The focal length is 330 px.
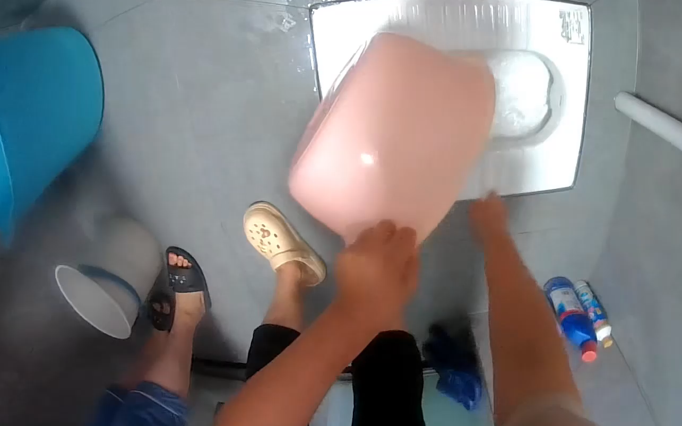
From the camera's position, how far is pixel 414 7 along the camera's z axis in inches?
18.95

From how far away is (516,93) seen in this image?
2.037ft

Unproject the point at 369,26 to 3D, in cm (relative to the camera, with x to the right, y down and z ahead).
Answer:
(4.4, -32.9, 51.0)

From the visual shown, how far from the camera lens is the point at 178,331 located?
75.5 cm

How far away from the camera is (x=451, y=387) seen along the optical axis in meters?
0.793

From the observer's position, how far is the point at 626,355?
0.543 meters

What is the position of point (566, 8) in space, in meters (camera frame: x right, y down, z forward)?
(0.434, -0.395, 0.428)

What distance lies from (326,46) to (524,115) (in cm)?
46.5

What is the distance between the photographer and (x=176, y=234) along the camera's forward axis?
792mm

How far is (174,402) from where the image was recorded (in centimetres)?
59.3

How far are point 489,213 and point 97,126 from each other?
86.6 centimetres

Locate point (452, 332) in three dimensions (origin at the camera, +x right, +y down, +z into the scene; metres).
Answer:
(0.311, 0.355, 0.865)

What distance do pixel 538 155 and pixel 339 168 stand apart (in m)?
0.530

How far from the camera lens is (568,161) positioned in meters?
0.607

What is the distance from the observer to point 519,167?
0.630 meters
